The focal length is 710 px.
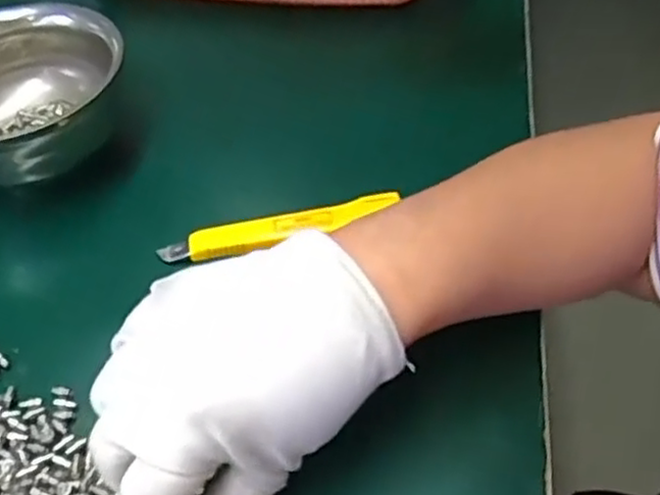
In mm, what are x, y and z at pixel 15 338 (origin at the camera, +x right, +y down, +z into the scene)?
(-182, 52, 401)

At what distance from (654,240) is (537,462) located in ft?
0.397

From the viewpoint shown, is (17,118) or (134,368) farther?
(17,118)

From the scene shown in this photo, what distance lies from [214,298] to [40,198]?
7.61 inches

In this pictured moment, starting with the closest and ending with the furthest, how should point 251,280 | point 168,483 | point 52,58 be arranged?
1. point 168,483
2. point 251,280
3. point 52,58

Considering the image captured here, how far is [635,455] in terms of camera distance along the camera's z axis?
1.951ft

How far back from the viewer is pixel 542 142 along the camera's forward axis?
35.5 cm

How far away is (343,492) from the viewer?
0.289m

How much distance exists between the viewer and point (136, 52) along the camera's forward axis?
565 millimetres

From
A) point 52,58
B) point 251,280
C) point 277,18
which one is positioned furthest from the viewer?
point 277,18

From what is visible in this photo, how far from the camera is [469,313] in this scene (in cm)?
29.5

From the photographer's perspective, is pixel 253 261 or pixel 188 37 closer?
pixel 253 261

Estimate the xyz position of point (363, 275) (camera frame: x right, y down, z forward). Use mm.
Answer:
(11, 9, 251)

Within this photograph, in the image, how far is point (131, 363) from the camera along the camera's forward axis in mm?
254

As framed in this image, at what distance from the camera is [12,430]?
1.001 feet

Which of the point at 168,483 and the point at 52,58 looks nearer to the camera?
the point at 168,483

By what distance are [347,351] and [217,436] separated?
0.051 metres

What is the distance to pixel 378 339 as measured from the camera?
248 millimetres

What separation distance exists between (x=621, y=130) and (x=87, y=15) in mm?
306

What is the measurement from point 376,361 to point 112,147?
0.248 metres

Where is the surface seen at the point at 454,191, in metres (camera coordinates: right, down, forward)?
(0.053, -0.024, 0.310)

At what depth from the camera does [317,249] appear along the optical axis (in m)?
0.263

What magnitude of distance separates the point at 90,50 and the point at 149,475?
0.284 metres
